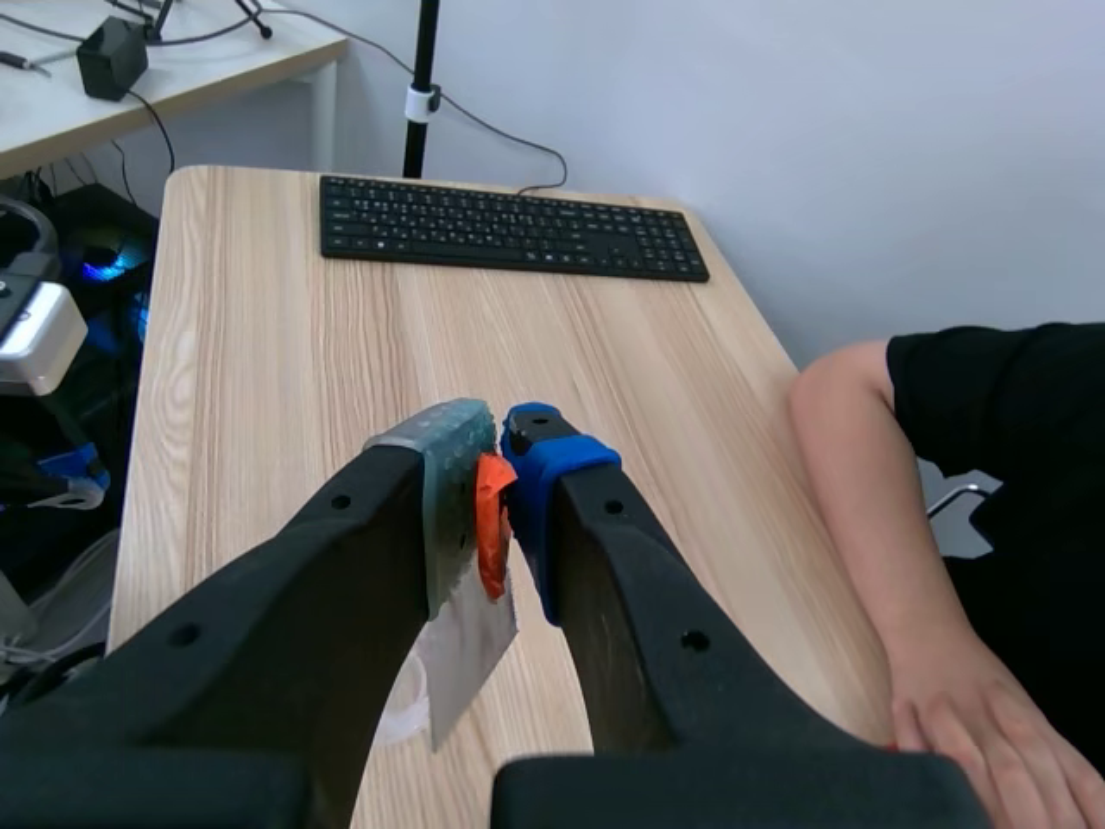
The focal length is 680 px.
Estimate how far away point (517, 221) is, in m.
0.723
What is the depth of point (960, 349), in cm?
54.1
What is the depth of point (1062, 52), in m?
0.594
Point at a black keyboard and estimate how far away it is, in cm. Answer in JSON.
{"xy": [373, 220], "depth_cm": 66.4}
